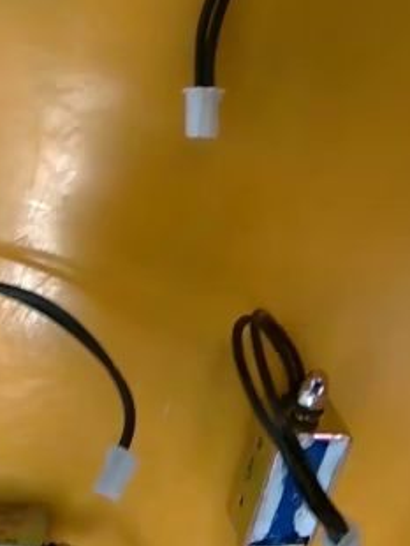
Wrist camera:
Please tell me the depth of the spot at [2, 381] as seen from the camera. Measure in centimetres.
14.1 centimetres from the camera.
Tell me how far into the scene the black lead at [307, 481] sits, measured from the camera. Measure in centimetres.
10.5 centimetres, roughly.
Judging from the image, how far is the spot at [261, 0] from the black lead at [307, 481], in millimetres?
approx 78 millimetres
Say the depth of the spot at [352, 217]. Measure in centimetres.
The depth is 12.9 centimetres.
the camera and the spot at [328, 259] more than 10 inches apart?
Nope.
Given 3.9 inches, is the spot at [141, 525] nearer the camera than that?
Nope.
